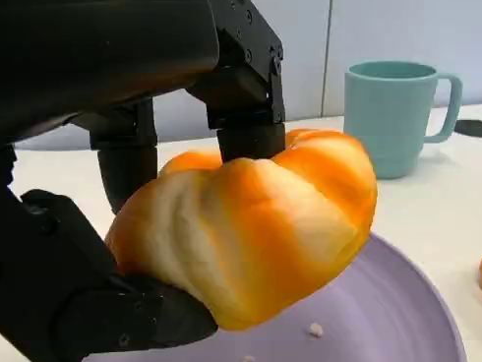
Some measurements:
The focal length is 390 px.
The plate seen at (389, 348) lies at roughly 195 mm from the camera.
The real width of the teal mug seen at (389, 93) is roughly 104 mm.
